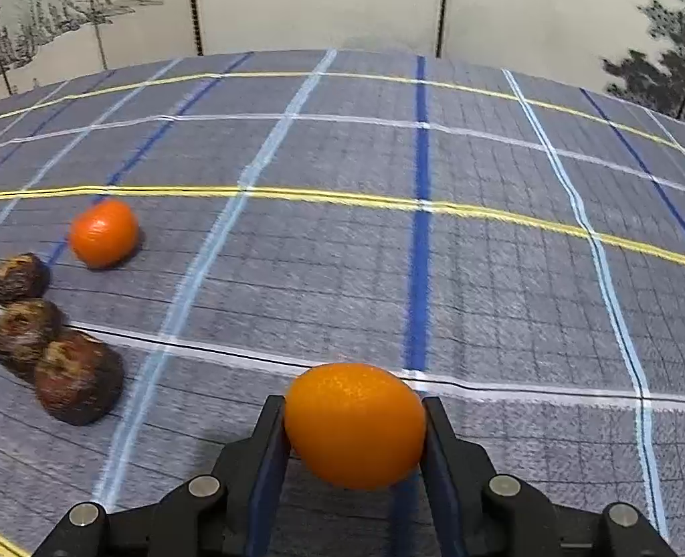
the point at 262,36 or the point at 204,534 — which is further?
the point at 262,36

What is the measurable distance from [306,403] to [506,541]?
2.26 inches

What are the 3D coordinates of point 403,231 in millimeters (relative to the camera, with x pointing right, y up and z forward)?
(31, 24, 210)

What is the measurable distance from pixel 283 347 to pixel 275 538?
0.075 meters

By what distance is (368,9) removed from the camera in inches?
25.93

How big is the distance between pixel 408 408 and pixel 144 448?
0.329ft

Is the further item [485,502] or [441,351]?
[441,351]

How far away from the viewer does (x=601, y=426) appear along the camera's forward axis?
132 millimetres

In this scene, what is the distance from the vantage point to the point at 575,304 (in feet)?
0.575

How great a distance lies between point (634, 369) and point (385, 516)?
0.129 meters

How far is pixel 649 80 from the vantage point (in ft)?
1.752

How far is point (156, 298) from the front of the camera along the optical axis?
0.589ft

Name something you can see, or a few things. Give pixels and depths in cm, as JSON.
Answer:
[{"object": "orange kumquat", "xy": [354, 424], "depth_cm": 9.2}]

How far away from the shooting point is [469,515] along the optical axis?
67 mm

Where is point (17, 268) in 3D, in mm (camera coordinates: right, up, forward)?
(-174, 8, 169)

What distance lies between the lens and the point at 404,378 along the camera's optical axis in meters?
0.152

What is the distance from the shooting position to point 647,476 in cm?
11.4

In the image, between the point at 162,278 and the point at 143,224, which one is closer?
the point at 162,278
